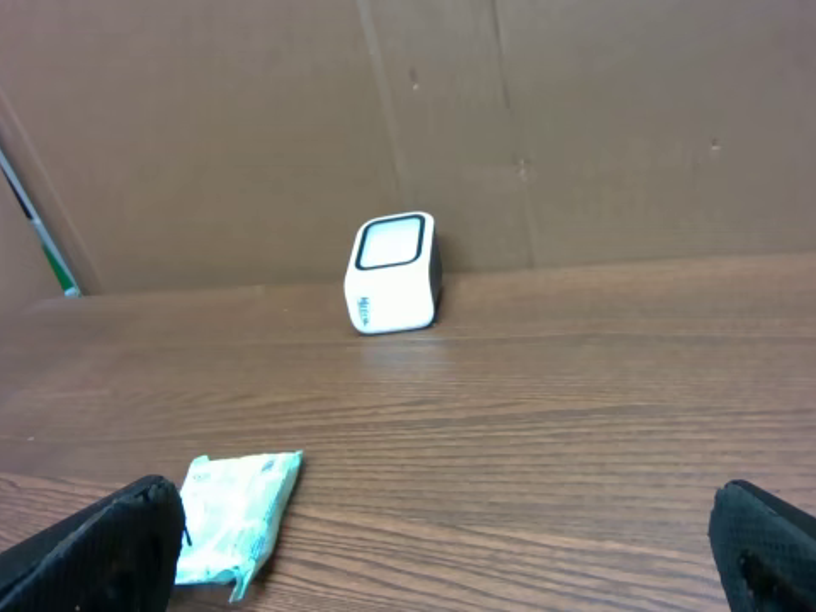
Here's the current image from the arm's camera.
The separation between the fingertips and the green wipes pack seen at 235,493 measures 0.285 m.
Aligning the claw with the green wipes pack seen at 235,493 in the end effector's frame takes 0.132 m to the left and 0.173 m down.
